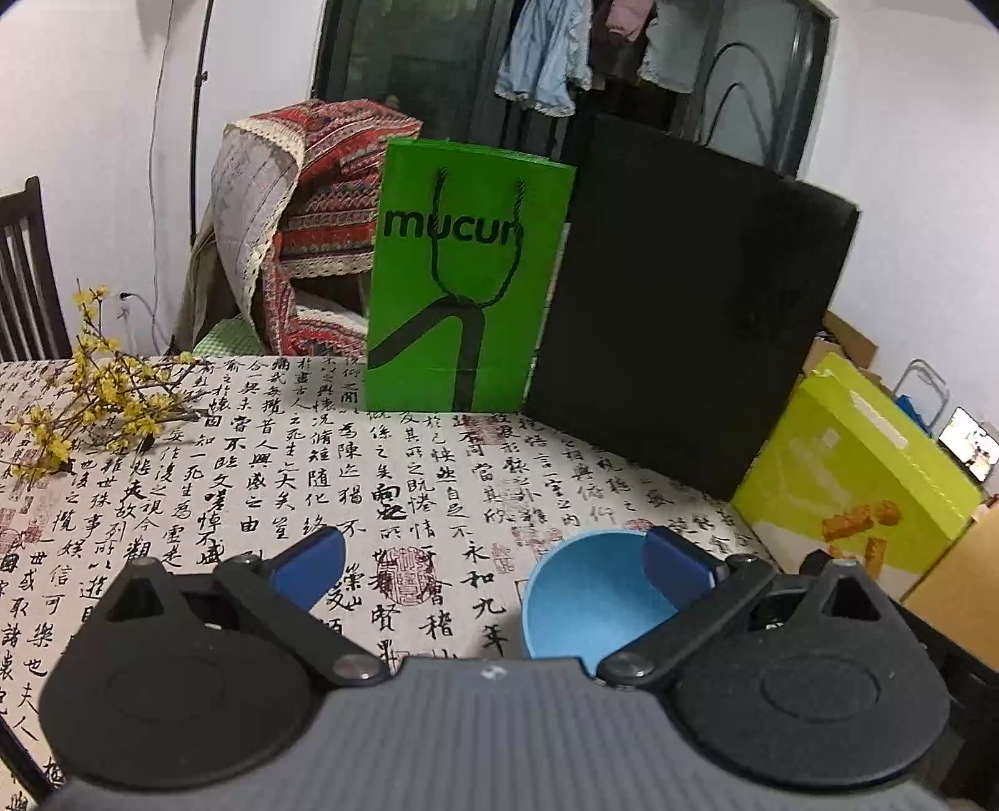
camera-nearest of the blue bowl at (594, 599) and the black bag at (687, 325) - The blue bowl.
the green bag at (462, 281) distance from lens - 42 cm.
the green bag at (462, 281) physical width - 17 cm.
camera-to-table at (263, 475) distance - 38 cm.
